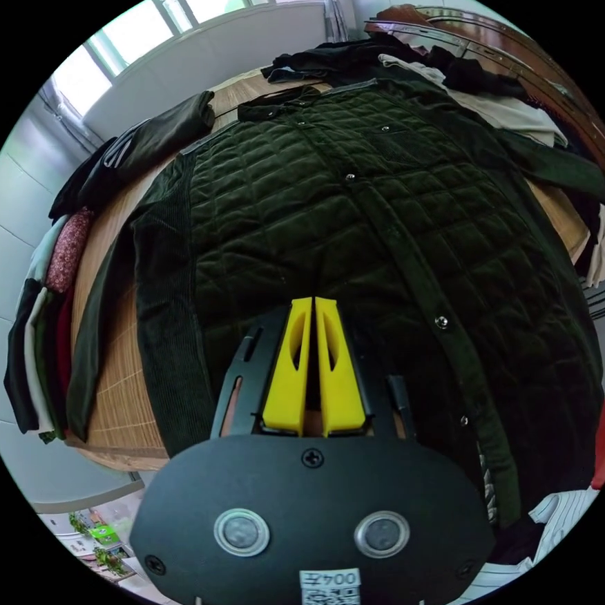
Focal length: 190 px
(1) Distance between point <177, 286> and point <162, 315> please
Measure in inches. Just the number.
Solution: 1.6
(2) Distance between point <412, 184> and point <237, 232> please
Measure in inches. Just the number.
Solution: 9.3
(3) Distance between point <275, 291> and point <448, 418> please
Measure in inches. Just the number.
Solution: 8.5
